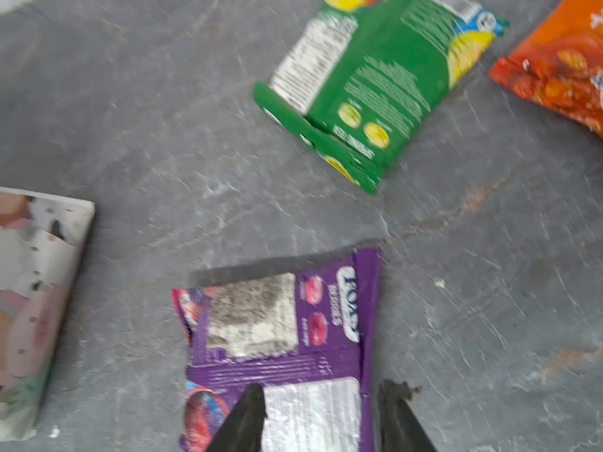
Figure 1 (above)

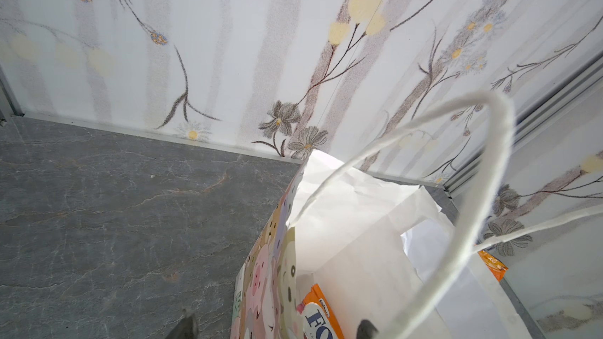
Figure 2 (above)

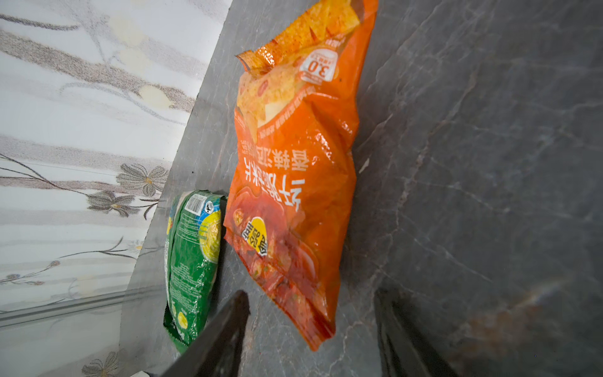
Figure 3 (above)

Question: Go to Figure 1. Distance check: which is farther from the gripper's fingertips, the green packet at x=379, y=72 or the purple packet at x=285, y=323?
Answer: green packet

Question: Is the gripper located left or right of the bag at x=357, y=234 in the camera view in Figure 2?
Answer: left

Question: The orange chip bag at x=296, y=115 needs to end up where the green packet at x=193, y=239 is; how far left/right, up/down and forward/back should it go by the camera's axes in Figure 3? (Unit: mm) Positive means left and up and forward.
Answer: 106, -80, 111

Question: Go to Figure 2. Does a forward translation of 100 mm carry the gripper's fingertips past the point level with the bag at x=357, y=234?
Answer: No

